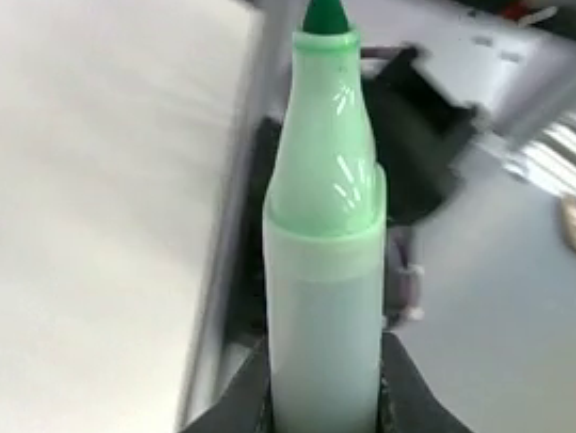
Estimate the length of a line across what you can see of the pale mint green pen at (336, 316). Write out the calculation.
Physical span ≈ 1.4 cm
Edge pixels: (267, 316), (382, 316)
Span in the image = 382 - 267 = 115 px
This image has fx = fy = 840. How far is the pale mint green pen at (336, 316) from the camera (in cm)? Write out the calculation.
Distance = focal length * physical span / span in the image = 840 * 1.4 / 115 = 10.2 cm
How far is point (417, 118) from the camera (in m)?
0.45
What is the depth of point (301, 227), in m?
0.09
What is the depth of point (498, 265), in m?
0.71
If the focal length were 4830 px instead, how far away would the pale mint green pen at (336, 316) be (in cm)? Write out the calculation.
Distance = focal length * physical span / span in the image = 4830 * 1.4 / 115 = 58.8 cm
